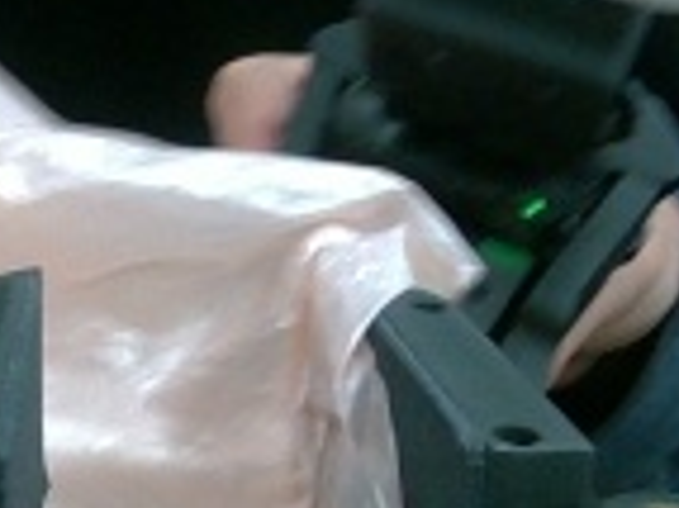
the surface at (429, 477)-to-surface at (87, 277) depth gap (inches) = 1.7
closer: the surface at (277, 192) or the surface at (633, 410) = surface at (277, 192)
depth of the surface at (581, 68) (inches) = 5.8
the surface at (149, 363) depth (from camera) (inches) = 4.9
